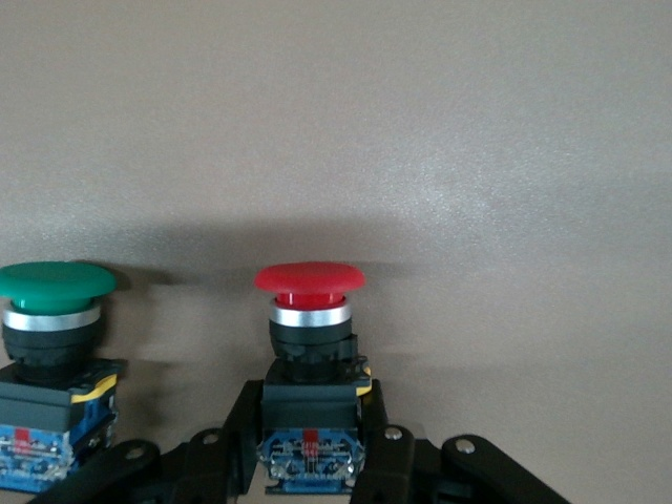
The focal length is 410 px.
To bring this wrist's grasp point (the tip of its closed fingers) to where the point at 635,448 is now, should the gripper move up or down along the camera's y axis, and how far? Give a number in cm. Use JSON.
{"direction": "down", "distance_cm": 2.2}

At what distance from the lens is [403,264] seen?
16.4 cm

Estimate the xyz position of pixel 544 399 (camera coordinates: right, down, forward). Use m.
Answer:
(0.085, 0.061, 0.167)

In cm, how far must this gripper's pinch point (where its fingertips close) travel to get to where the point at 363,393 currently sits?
3.1

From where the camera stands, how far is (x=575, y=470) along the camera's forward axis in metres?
0.170

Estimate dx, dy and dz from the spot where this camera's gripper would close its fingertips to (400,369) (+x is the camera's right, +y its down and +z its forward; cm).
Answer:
(3.6, -1.2, 0.4)

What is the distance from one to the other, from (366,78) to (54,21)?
0.125 meters

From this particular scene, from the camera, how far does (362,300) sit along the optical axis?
0.543ft

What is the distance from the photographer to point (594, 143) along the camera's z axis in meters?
0.158

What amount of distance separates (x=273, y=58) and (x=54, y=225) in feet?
0.369

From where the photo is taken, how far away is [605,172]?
0.159 metres

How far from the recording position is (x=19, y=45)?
0.524 feet

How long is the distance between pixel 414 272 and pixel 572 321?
0.068 meters

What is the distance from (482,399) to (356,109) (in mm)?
129

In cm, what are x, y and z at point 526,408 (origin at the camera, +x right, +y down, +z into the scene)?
(7.8, 6.5, 16.8)

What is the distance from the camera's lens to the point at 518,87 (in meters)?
0.157

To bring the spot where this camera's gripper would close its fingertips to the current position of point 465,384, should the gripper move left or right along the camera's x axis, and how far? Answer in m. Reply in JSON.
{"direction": "right", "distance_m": 0.063}

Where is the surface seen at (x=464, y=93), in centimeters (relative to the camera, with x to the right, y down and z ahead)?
(4.9, -6.2, 15.8)

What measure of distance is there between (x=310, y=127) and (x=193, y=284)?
79 mm

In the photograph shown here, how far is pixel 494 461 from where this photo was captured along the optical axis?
102mm

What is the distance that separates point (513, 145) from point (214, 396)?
0.159m

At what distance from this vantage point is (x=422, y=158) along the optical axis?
0.160 meters
